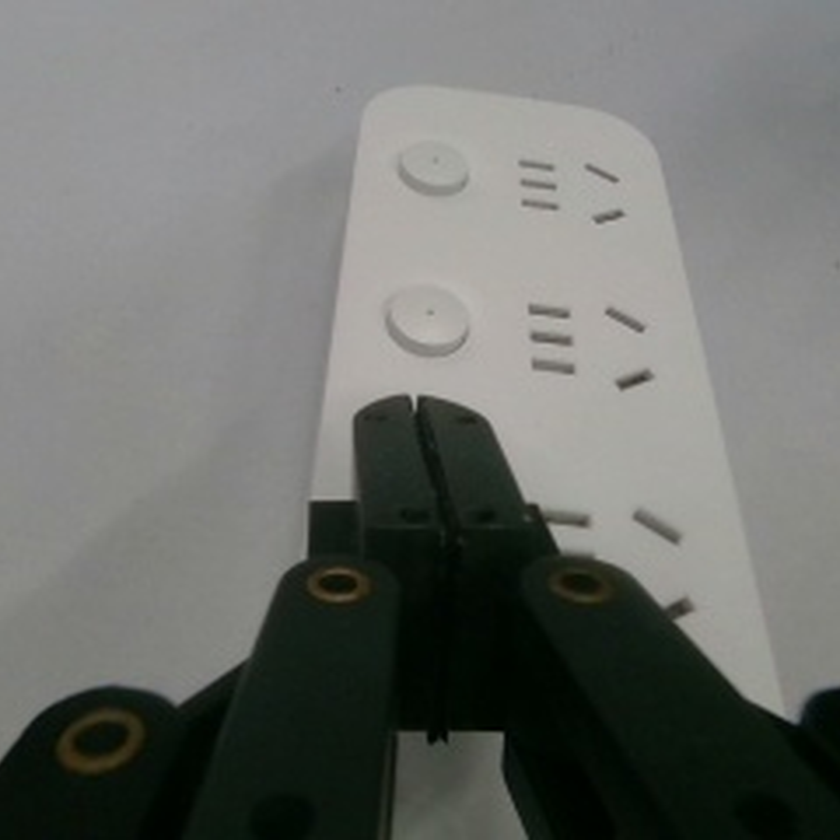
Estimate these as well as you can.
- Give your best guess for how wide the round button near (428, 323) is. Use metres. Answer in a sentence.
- For the round button near (428, 323), the width is 0.014m.
